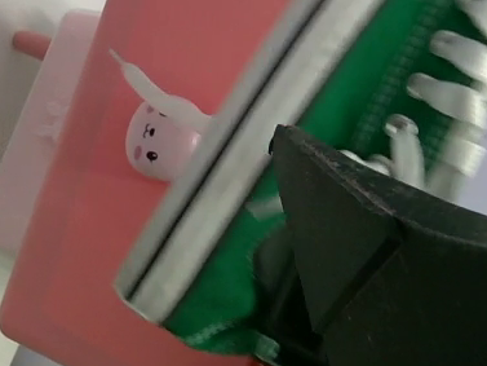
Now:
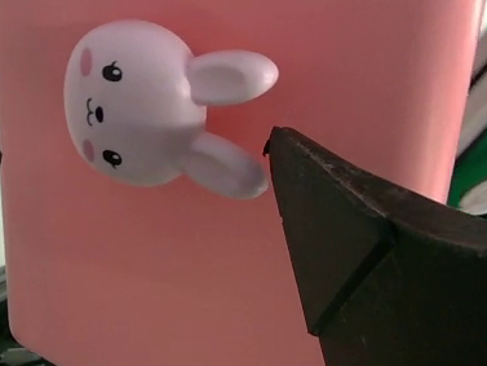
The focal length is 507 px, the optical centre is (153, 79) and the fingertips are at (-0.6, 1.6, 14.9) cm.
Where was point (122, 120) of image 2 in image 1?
[164, 137]
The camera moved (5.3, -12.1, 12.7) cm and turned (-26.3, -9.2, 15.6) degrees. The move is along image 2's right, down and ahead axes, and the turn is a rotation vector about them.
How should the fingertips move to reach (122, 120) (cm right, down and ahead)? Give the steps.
Match in image 1: (164, 137)
Lens distortion: small
Without the rotation = (164, 137) rotated by (26.3, 9.2, -15.6) degrees = (233, -120)
Disparity in y = -120 - 120 = -240 px
Pixels from centre = -120 - 79 = -199 px
Depth = (focal length * move down - pixels from centre * move ahead) / disparity = (507 * (-12.1) - (-199) * 12.7) / (-240) = (-6134.7 - (-2527.3)) / (-240) = -3607.4 / (-240) = 15.0 cm
Right of the camera = (x - centre x) * depth / focal length = (122 - 153) * 15.0 / 507 = -0.9 cm
Down from the camera = (y - centre y) * depth / focal length = (120 - 79) * 15.0 / 507 = 1.2 cm
Offset = (right, down, depth) - fingertips = (-0.9, 1.2, 15.0) - (-0.6, 1.6, 14.9) = (-0.3, -0.4, 0.1) cm
If I closed now, would that point be between the fingertips? yes
